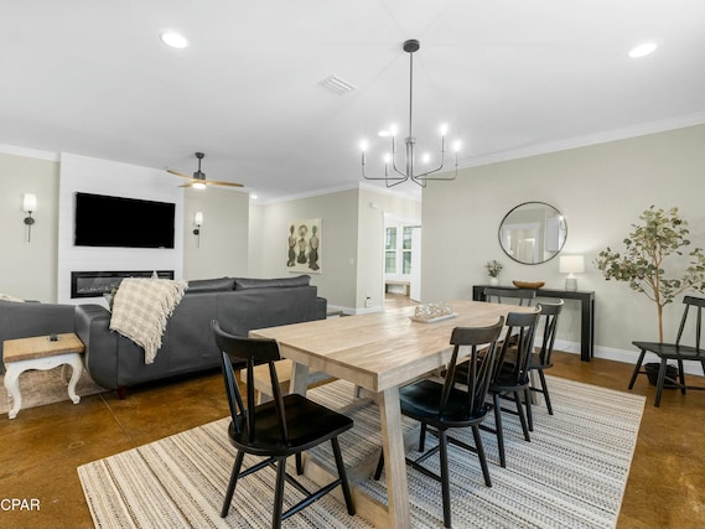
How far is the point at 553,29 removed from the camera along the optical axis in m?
2.30

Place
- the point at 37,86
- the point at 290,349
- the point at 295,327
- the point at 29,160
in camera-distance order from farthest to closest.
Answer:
the point at 29,160 → the point at 37,86 → the point at 295,327 → the point at 290,349

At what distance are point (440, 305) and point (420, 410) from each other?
99cm

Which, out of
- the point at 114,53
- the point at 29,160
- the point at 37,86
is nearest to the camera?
the point at 114,53

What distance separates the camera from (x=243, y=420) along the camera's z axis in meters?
1.43

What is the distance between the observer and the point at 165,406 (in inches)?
102

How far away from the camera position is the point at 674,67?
2744 mm

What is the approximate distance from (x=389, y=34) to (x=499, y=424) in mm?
2534

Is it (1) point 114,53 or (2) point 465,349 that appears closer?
(2) point 465,349

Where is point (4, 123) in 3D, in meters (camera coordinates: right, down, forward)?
(-4.02, -1.63, 3.92)

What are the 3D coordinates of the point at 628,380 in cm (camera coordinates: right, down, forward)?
(261, 110, 331)

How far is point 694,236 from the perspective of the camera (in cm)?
358

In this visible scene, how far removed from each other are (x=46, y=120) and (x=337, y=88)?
3.42 m

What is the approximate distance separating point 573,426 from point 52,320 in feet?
15.0

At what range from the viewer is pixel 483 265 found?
505 centimetres

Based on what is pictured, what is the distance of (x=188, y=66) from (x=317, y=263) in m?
5.13

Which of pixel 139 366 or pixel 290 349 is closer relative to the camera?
pixel 290 349

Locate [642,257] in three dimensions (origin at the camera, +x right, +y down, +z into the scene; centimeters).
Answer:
(309, -8, 374)

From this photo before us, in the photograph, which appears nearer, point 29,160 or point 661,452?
point 661,452

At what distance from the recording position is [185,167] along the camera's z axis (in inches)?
230

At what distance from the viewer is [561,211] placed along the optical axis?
4394 millimetres

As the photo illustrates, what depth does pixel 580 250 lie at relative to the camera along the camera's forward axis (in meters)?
4.24

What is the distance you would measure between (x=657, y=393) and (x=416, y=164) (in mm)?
4066
